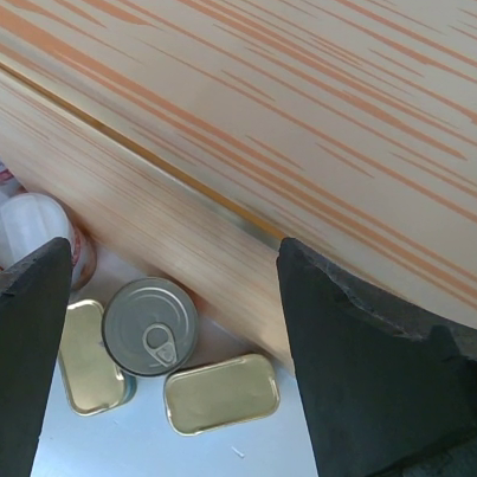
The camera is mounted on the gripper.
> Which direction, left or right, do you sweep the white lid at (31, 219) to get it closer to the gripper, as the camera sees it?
right
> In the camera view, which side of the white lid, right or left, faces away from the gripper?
left
